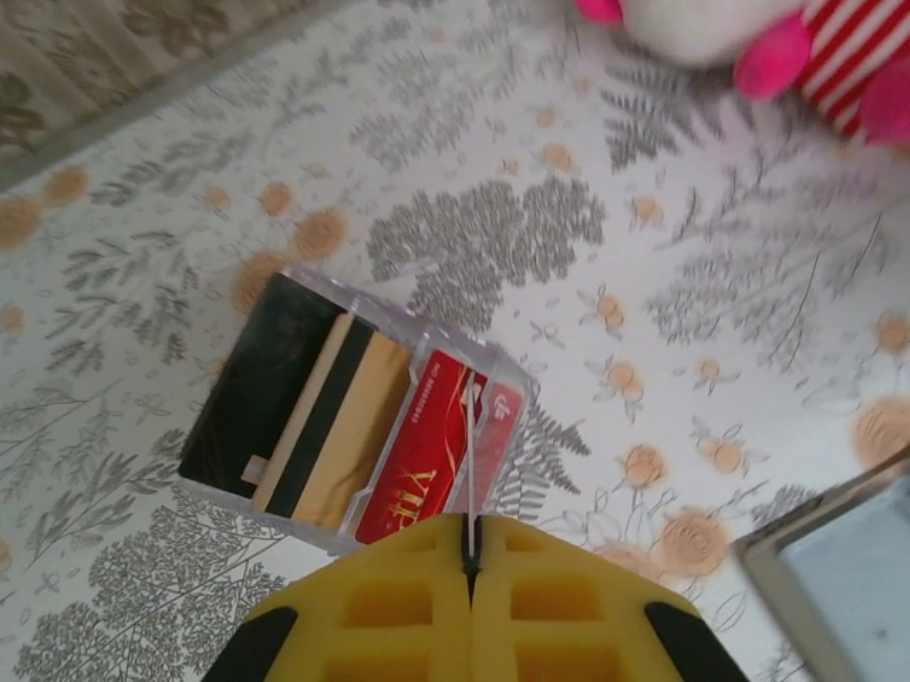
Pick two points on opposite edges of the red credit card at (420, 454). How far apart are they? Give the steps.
Actual span ≈ 3.1 cm
Edges: (392, 443), (457, 470)
Apparent span = √((457 - 392)² + (470 - 443)²) = 70 px
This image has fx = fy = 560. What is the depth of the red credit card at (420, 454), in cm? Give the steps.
Distance = focal length × actual span / apparent span = 560 × 3.1 / 70 = 24.8 cm
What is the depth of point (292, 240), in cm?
31.8
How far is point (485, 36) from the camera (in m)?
0.34
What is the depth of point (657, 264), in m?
0.29
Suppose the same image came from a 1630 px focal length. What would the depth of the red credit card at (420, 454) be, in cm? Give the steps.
Distance = focal length × actual span / apparent span = 1630 × 3.1 / 70 = 72.2 cm
